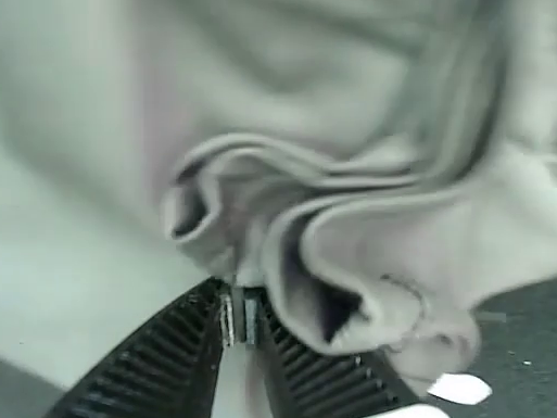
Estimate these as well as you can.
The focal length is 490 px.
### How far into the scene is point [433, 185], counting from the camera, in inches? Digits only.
5.6

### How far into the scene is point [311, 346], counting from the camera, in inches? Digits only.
4.5

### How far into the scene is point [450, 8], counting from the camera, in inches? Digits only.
5.2

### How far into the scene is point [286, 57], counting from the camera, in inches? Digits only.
5.4

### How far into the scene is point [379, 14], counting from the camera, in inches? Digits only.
5.2

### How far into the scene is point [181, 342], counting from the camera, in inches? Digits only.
4.6

